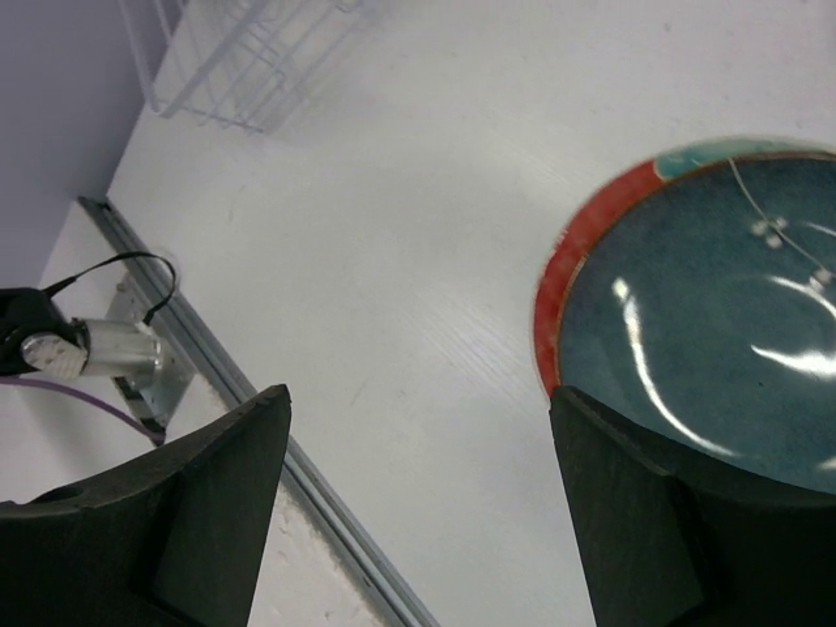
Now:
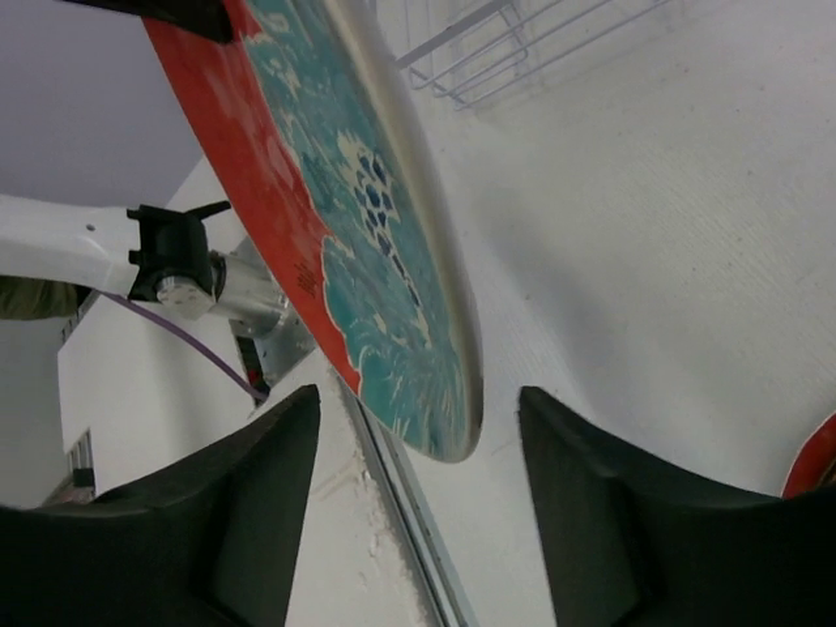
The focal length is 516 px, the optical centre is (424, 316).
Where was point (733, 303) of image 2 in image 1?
[478, 213]
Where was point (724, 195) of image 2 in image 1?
[451, 136]
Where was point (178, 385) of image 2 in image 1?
[83, 465]
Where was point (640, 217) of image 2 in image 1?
[402, 173]
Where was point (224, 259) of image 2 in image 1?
[84, 322]
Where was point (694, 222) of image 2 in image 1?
[437, 163]
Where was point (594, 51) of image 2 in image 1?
[338, 58]
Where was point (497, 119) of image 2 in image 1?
[284, 133]
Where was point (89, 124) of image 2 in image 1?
out of view
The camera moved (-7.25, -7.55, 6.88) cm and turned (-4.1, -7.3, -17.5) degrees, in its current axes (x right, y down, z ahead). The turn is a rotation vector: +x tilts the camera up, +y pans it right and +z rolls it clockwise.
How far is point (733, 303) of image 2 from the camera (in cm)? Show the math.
Same point in image 1: (478, 213)
Lens distortion: small
Without the rotation = (478, 213) rotated by (4.1, 7.3, 17.5) degrees = (582, 204)
Disparity in x = 582 - 733 = -151 px
Pixels from centre = 582 - 424 = 158 px
Depth = (focal length * move right - pixels from centre * move ahead) / disparity = (516 * (-7.25) - 158 * 6.88) / (-151) = (-3741 - 1087.04) / (-151) = -4828.04 / (-151) = 32.0 cm
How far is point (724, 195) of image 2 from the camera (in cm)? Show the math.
Same point in image 1: (451, 136)
Lens distortion: small
Without the rotation = (451, 136) rotated by (4.1, 7.3, 17.5) degrees = (580, 117)
Disparity in x = 580 - 724 = -144 px
Pixels from centre = 580 - 424 = 156 px
Depth = (focal length * move right - pixels from centre * move ahead) / disparity = (516 * (-7.25) - 156 * 6.88) / (-144) = (-3741 - 1073.28) / (-144) = -4814.28 / (-144) = 33.4 cm
